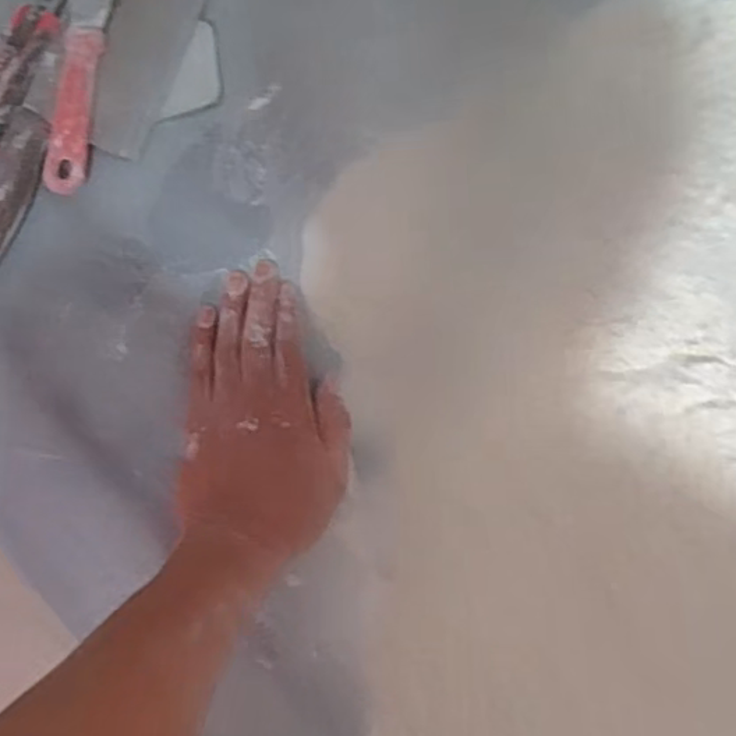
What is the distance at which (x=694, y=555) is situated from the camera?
18.52 inches

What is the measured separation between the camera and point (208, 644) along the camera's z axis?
1.304ft

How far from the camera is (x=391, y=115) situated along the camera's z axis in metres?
0.543

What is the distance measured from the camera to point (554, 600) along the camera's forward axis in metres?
0.501

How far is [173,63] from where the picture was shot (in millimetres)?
539

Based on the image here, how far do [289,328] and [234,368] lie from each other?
44 millimetres

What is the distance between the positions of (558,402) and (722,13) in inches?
11.49

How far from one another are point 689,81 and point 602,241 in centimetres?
12.8

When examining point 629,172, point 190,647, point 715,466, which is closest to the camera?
point 190,647

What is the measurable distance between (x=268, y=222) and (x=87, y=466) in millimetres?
209

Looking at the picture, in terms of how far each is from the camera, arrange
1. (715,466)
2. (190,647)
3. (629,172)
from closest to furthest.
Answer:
(190,647), (715,466), (629,172)

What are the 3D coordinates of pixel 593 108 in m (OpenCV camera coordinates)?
(0.149, -0.174, 0.529)

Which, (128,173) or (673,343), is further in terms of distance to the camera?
(128,173)

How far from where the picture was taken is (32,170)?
1.719ft

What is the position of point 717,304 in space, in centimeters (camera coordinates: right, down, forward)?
(20.1, -3.8, 47.5)

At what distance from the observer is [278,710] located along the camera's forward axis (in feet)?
1.717

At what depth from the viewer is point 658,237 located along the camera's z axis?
1.621ft

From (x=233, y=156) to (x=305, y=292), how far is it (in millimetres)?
110

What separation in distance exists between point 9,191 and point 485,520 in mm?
388

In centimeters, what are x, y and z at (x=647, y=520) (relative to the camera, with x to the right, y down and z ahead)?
(15.9, 8.6, 47.7)

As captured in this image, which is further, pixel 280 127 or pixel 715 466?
pixel 280 127

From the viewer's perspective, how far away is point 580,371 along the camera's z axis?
494 millimetres
